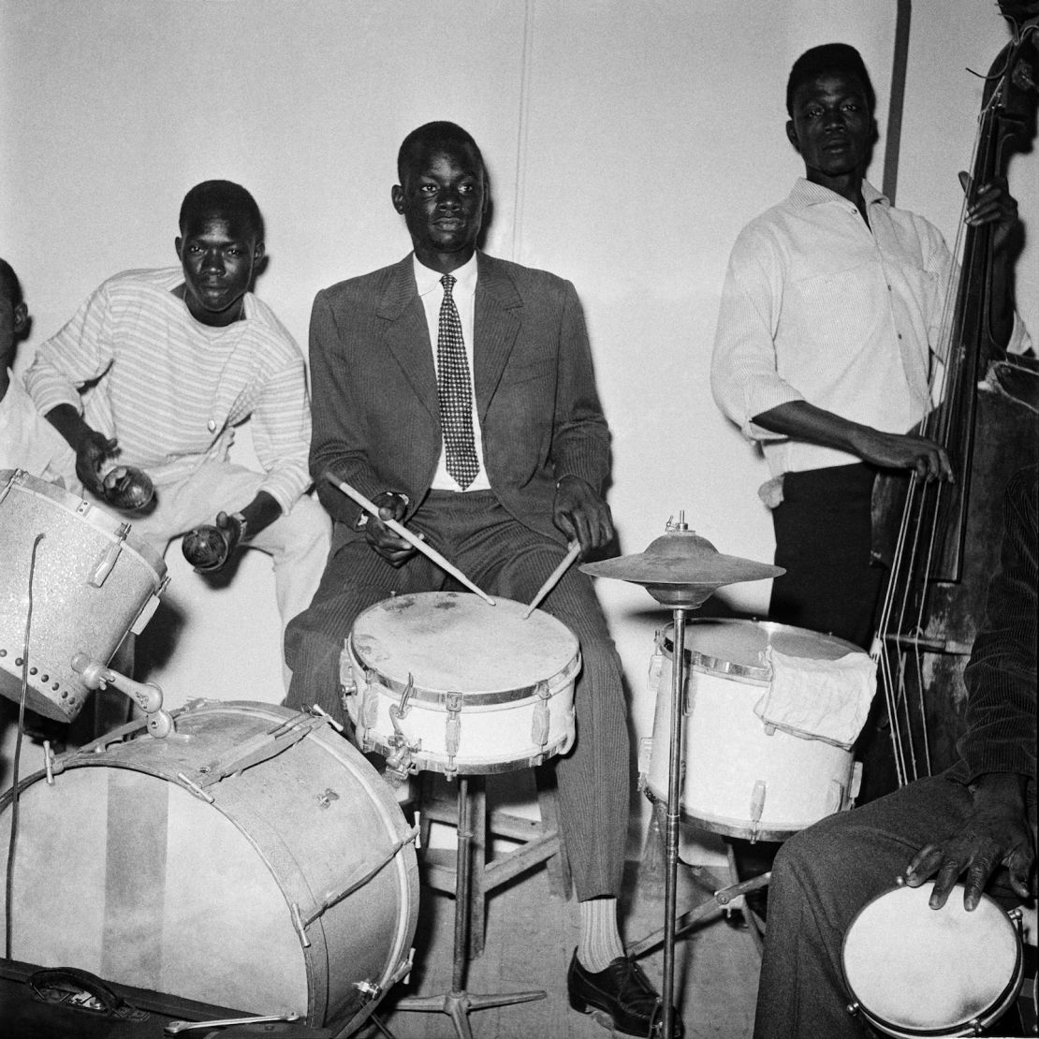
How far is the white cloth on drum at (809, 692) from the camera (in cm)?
267.0
